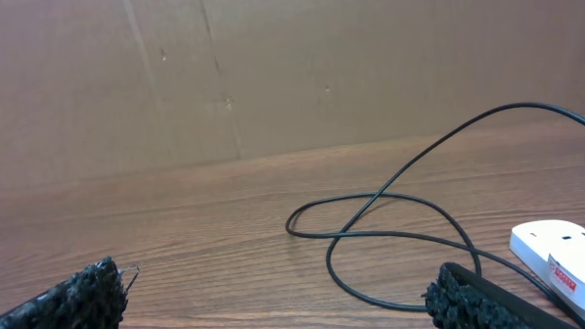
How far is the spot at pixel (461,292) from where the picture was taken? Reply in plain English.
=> Close to 8.4 centimeters.
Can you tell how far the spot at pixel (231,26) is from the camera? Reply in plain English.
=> 55.8 centimeters or so.
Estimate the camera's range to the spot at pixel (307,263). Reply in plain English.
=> The depth is 36.1 centimeters.
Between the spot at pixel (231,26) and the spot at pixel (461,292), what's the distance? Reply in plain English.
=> Straight line: 57.0 centimeters.
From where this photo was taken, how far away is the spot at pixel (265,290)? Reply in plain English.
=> Around 33.5 centimeters.
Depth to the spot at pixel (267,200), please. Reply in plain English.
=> Approximately 49.7 centimeters.
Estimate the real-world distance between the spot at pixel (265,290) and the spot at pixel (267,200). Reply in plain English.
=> About 18.0 centimeters apart.
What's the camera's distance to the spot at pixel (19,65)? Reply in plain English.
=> Estimated at 60.5 centimeters.
